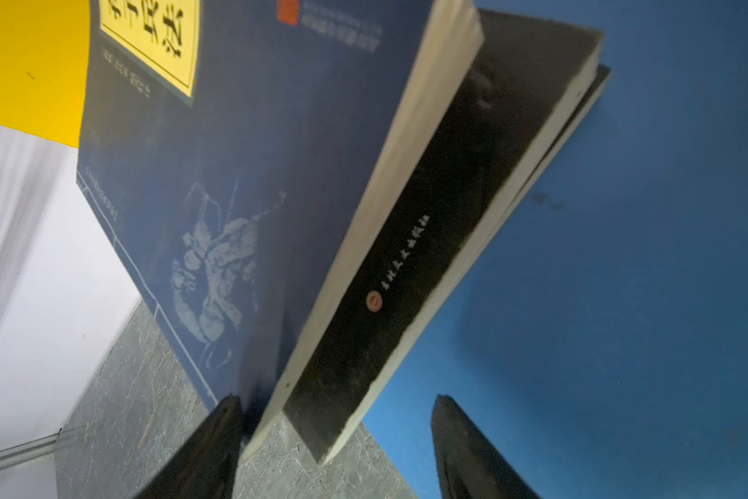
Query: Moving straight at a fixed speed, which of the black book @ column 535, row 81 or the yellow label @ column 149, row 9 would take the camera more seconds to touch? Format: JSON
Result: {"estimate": "the yellow label"}
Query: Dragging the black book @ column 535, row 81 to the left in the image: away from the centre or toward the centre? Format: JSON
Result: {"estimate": "toward the centre"}
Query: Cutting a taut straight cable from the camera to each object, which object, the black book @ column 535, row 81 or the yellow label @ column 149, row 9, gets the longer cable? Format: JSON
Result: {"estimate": "the yellow label"}
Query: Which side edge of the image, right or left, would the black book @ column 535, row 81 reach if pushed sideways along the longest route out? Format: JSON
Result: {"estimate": "left"}
